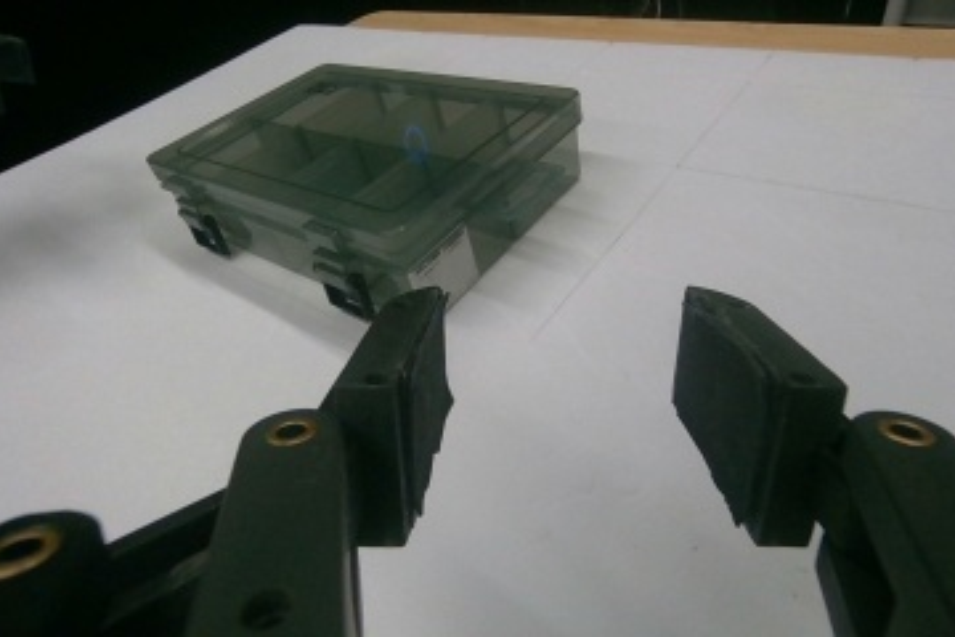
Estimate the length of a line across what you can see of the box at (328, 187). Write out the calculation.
Actual size ≈ 20.5 cm
Opposite edges: (153, 170), (544, 210)
Size in the image = √((544 - 153)² + (210 - 170)²) = 393 px
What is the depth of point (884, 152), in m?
0.27
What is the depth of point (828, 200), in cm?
25.6
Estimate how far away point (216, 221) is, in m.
0.30
